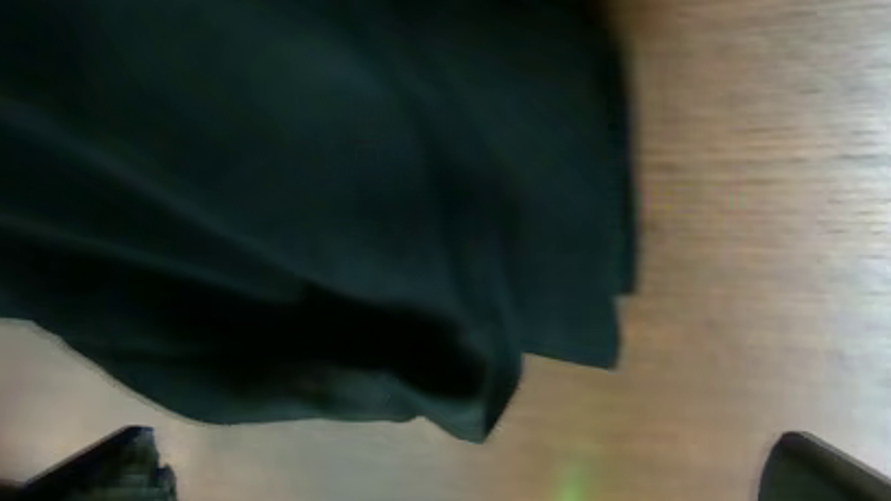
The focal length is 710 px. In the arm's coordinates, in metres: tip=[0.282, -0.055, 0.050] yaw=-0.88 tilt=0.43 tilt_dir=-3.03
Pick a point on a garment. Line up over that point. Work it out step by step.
Garment: pixel (199, 114)
Going straight down, the gripper lands at: (524, 226)
Gap right in the image: about -0.060 m
Gap up in the image: about 0.014 m
Image right, in the arm's axes = (cos(yaw), sin(yaw)) = (cos(-0.88), sin(-0.88)) = (0.637, -0.771)
Image up, in the arm's axes = (-sin(yaw), cos(yaw)) = (0.771, 0.637)
Move = gap right * image right + gap up * image up = -0.060 * (0.637, -0.771) + 0.014 * (0.771, 0.637) = (-0.027, 0.055) m
Target = tip + move = (0.282, -0.055) + (-0.027, 0.055) = (0.255, 0.000) m
Distance to move = sqrt((-0.027)^2 + 0.055^2) = 0.061 m
Lined up before moving (within 0.02 m)? 0.061 >= 0.02, so no
